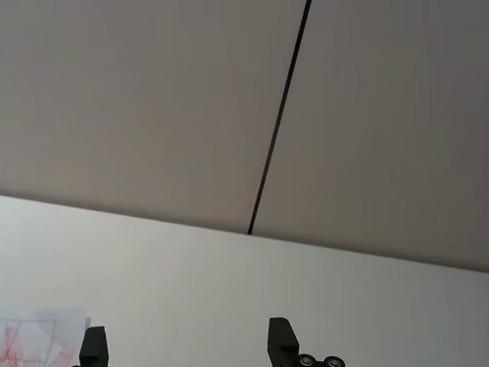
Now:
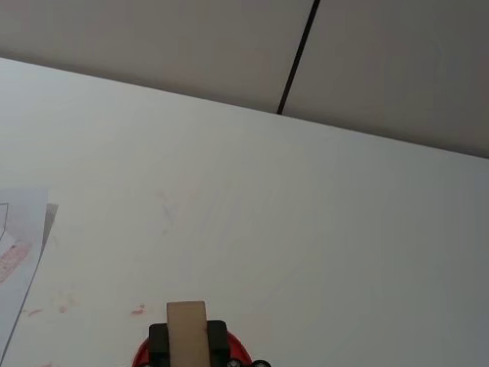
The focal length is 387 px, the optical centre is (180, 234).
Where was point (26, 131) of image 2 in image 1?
[61, 260]
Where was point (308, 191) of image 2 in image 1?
[276, 295]
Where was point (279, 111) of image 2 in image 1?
[249, 231]
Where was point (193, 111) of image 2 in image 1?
[185, 236]
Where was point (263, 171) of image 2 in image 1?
[241, 281]
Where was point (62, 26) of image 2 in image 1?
[81, 176]
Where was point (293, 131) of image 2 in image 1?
[261, 248]
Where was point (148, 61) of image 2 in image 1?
[147, 198]
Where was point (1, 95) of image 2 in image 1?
[38, 232]
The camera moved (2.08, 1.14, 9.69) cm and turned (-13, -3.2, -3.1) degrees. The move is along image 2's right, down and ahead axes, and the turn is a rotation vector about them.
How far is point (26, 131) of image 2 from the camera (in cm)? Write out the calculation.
Same point in image 1: (61, 260)
Lens distortion: small
Without the rotation = (61, 260) rotated by (13, 3.2, 3.1) degrees = (84, 166)
Disparity in x = 84 - 26 = 58 px
Pixels from centre = 84 - 180 = -96 px
Depth = (focal length * move right - pixels from centre * move ahead) / disparity = (387 * 2.08 - (-96) * 9.69) / 58 = (804.96 - (-930.24)) / 58 = 1735.2 / 58 = 29.9 cm
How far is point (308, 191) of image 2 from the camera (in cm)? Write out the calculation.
Same point in image 1: (276, 295)
Lens distortion: small
Without the rotation = (276, 295) rotated by (13, 3.2, 3.1) degrees = (297, 213)
Disparity in y = 213 - 191 = 22 px
Pixels from centre = 213 - 234 = -21 px
Depth = (focal length * move down - pixels from centre * move ahead) / disparity = (387 * 1.14 - (-21) * 9.69) / 22 = (441.18 - (-203.49)) / 22 = 644.67 / 22 = 29.3 cm
